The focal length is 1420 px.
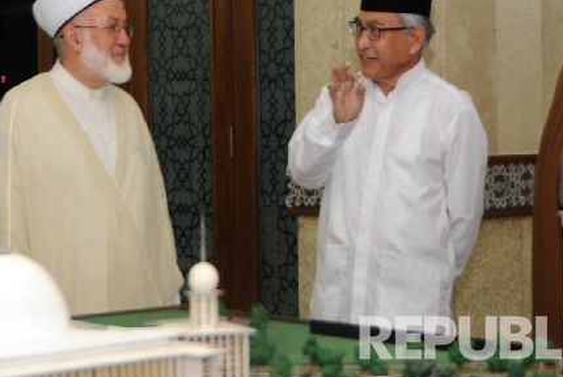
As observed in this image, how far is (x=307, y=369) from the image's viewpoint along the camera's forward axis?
2607 mm

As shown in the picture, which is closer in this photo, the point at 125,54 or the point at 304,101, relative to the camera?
the point at 125,54

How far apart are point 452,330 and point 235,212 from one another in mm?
4213

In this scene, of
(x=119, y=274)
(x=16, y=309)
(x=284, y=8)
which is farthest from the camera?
(x=284, y=8)

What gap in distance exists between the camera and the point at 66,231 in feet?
12.8

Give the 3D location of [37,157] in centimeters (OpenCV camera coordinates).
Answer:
(-67, -8, 390)

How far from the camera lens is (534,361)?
2.61m

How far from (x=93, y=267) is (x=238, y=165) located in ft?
11.2

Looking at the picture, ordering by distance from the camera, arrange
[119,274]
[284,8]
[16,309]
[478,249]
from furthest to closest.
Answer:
[284,8] > [478,249] > [119,274] > [16,309]

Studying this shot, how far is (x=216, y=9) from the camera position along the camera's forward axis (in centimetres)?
740

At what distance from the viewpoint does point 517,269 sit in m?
5.74

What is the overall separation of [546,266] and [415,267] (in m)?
0.43

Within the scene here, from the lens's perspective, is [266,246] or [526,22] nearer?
[526,22]

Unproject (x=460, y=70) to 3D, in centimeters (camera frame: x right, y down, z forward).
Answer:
(69, -46, 549)

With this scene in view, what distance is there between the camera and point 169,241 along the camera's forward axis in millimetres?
4138

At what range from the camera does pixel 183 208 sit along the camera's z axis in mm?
7759

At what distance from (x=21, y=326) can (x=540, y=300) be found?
2568mm

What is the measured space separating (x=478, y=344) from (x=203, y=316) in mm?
749

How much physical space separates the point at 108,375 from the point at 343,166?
232cm

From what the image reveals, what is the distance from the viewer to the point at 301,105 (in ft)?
19.8

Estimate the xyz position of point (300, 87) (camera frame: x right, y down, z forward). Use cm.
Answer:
(8, -43, 604)

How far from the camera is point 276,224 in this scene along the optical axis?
7.16 meters
